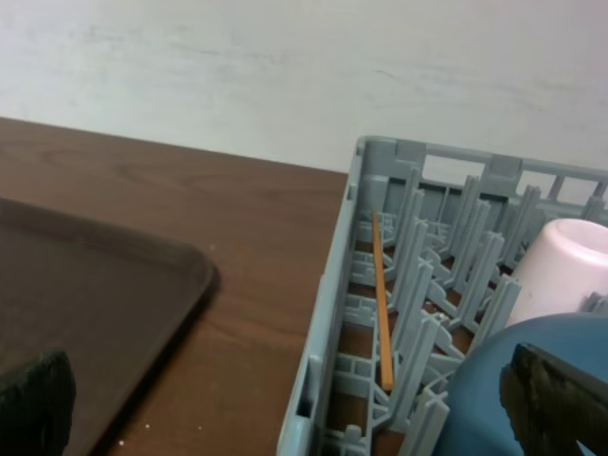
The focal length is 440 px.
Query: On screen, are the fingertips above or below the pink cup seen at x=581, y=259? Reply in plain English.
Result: In the picture, the fingertips are below the pink cup seen at x=581, y=259.
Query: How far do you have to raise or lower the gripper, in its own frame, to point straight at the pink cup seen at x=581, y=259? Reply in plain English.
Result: The TCP, moving up or down in the gripper frame to center on the pink cup seen at x=581, y=259, needs to go 6.2 centimetres down.
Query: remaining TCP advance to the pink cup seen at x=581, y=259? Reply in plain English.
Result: Only counting the approach direction, the pink cup seen at x=581, y=259 is forward of the fingertip plane by 16.7 centimetres.
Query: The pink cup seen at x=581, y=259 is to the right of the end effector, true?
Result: yes
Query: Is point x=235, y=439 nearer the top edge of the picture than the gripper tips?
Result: No.
